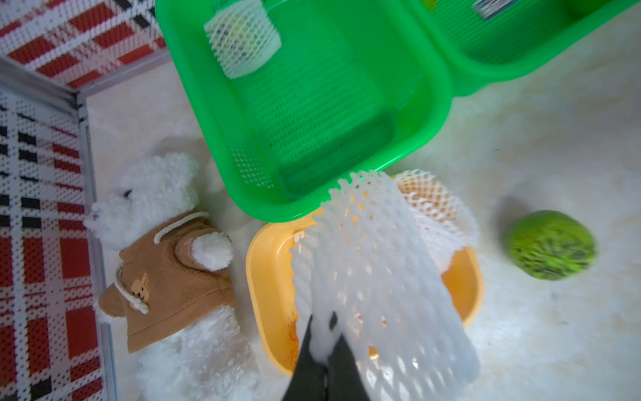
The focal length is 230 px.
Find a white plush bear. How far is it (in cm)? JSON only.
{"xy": [170, 291], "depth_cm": 24.7}
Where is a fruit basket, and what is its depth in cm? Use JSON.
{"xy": [346, 102], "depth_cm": 34.8}
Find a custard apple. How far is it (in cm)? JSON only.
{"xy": [551, 245], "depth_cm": 23.2}
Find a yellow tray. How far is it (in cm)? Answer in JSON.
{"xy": [270, 273], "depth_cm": 30.6}
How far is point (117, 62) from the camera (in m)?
0.435
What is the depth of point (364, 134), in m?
0.336
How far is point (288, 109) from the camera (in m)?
0.358
